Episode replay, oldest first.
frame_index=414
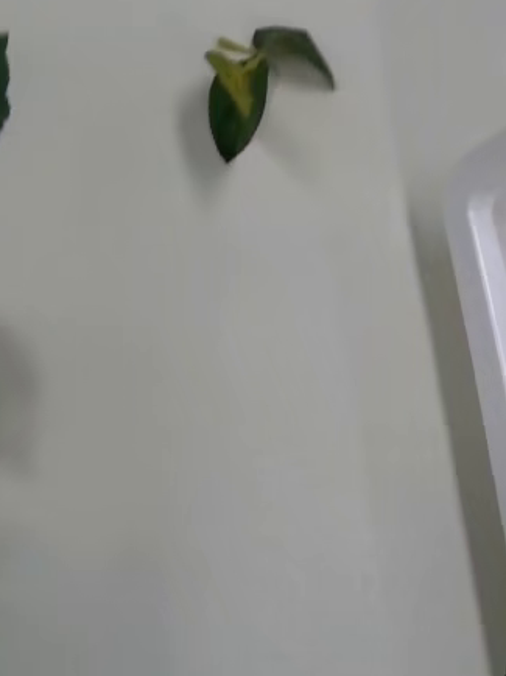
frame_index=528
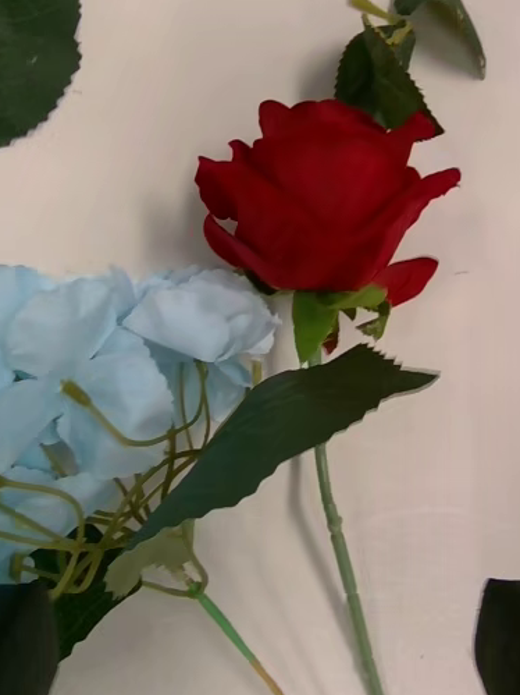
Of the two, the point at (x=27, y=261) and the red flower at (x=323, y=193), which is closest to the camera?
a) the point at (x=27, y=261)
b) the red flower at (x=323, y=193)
b

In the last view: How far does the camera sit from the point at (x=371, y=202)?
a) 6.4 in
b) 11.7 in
a

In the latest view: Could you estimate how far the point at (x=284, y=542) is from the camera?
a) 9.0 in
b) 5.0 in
a

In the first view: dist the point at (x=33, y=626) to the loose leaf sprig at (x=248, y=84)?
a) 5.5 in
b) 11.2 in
b

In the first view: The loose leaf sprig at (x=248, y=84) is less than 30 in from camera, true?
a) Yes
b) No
a

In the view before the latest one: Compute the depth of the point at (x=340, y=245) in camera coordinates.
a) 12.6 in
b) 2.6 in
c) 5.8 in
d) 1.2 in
a

